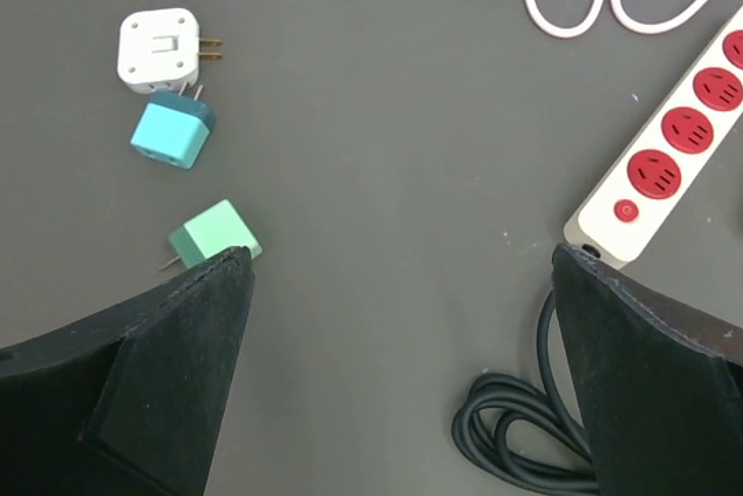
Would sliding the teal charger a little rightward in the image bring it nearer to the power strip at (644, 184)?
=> yes
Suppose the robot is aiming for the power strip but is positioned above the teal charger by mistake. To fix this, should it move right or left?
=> right
